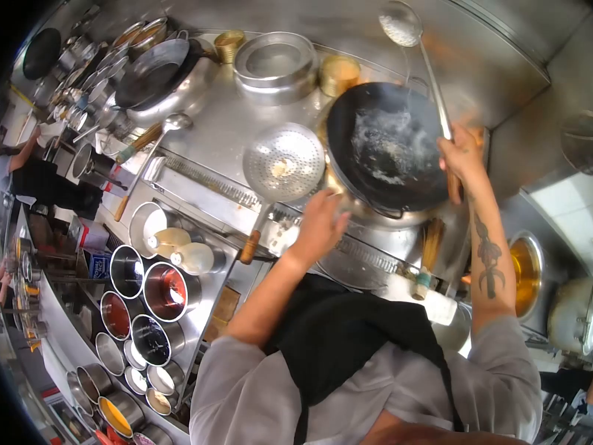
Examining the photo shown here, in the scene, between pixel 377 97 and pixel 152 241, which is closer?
pixel 152 241

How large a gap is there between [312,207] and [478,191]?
1.032ft

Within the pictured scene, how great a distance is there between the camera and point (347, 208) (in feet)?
2.404

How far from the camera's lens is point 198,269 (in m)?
0.555

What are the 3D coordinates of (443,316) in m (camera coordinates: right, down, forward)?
(0.477, 0.314, 0.590)

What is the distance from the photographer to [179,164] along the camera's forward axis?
829 millimetres

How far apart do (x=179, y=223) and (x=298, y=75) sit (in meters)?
0.697

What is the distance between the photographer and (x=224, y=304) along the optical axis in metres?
0.916

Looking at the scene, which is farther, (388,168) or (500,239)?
(388,168)

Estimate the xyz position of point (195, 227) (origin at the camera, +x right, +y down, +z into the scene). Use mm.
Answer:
(-351, 16, 739)

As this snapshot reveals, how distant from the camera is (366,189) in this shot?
667mm

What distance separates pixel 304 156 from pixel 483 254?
1.954 feet

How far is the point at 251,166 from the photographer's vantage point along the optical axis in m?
0.727

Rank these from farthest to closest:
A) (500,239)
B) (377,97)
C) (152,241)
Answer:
(377,97)
(152,241)
(500,239)

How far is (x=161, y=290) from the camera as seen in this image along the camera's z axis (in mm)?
650

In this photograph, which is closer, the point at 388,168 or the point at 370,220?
the point at 388,168

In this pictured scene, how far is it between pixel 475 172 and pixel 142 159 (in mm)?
1024

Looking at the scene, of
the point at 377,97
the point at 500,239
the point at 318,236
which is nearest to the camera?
the point at 500,239

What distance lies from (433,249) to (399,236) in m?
0.144

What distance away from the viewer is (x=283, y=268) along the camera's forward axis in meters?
0.425

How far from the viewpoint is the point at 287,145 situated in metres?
0.738

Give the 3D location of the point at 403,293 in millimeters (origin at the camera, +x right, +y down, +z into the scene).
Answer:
(326, 219, 621)

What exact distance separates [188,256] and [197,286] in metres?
0.209
